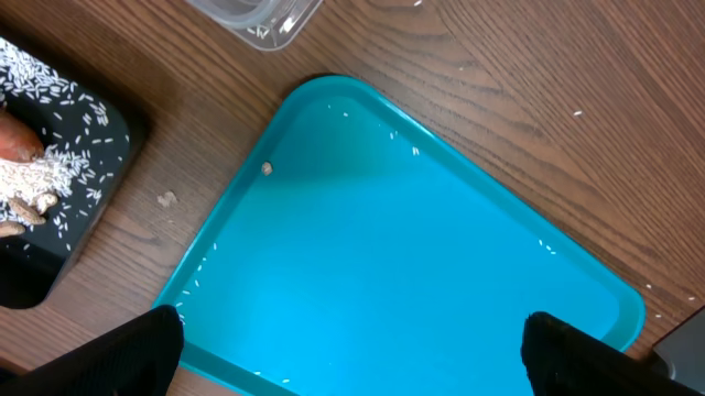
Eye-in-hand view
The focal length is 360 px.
Measured along the approach axis, the fingertips are short of the teal tray near column 368, row 271 by 19.5 cm.
The distance separating the black tray near column 40, row 254 from the fingertips is 33.4 cm.
The TCP must translate sideways to align with the teal tray near column 368, row 271, by 1.4 cm right.
